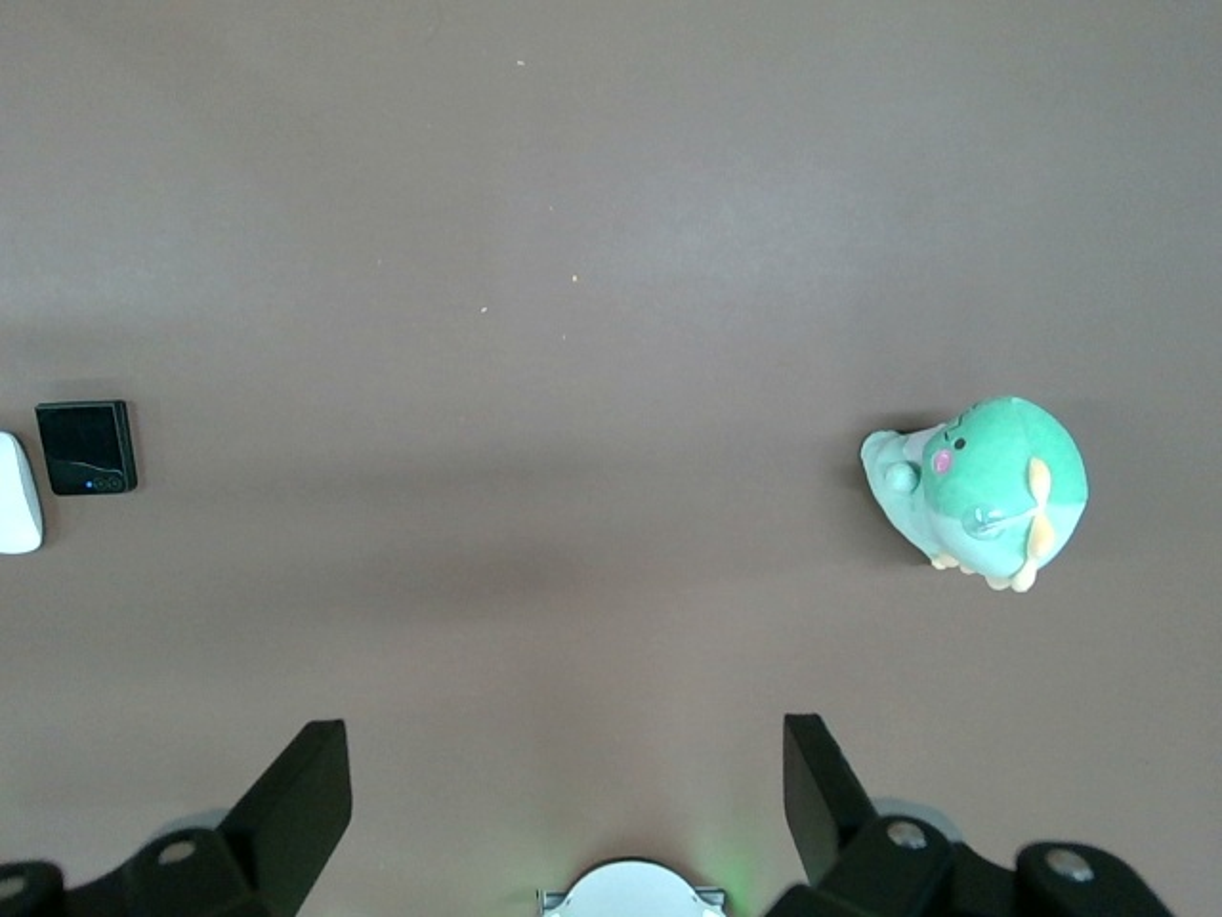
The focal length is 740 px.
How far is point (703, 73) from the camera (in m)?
0.598
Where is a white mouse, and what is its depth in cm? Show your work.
Pixel: (20, 495)
Edges: (21, 447), (21, 553)
Span in pixels = 553 − 447 = 106 px
True span ≈ 9.8 cm
Depth = focal length × true span / span in pixels = 740 × 9.8 / 106 = 68.4 cm
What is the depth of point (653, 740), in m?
0.709
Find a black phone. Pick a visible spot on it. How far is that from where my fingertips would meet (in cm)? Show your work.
Where the fingertips would meet: pixel (567, 730), depth ≈ 16.4 cm
Black phone: pixel (86, 434), depth ≈ 65.8 cm
Ahead = object depth − fingertip depth = 65.8 − 16.4 = 49.4 cm
Right of the fingertips ≈ -46.5 cm
Down from the fingertips ≈ -8.4 cm
Straight-line distance = √(ahead² + right² + down²) = √(49.4² + (-46.5)² + (-8.4)²) = 68.4 cm
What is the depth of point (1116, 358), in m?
0.629
